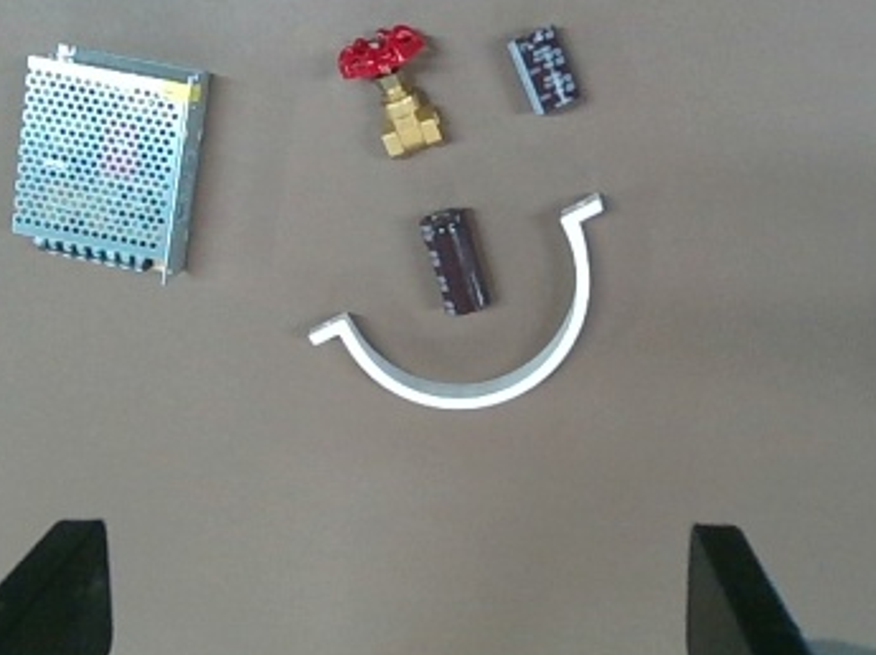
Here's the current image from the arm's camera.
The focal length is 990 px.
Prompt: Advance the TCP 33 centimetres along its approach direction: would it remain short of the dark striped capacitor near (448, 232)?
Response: Yep.

